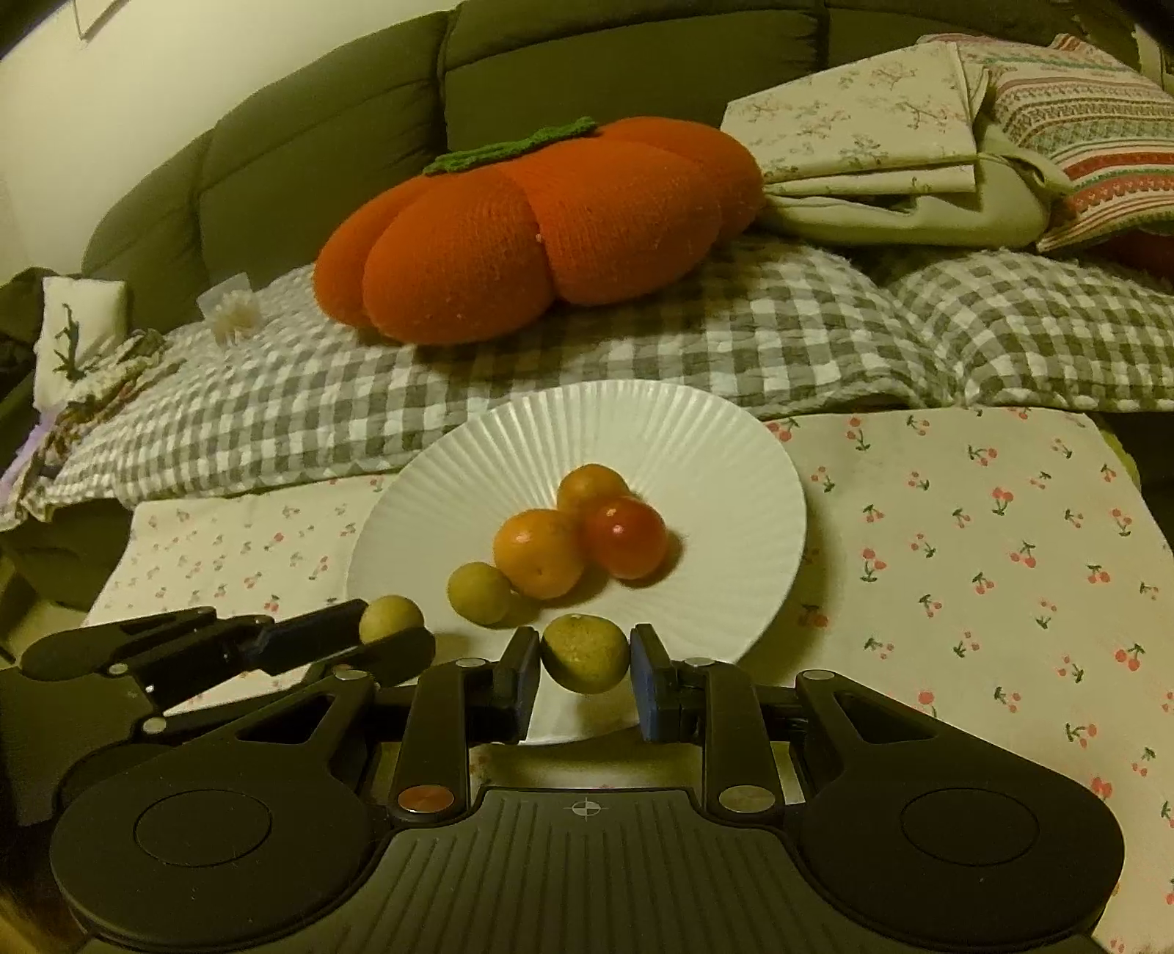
**How far off is the orange pumpkin cushion seen at (x=605, y=216) from whoever took this picture? (Unit: m)**
Roughly 0.283 metres from the viewpoint.

**Please check if the red tomato's width goes beyond 0.09 metres.**
No.

**will need to grip the orange fruit seen at (x=536, y=544), how wide is it
(Unit: m)**
My estimate is 0.038 metres.

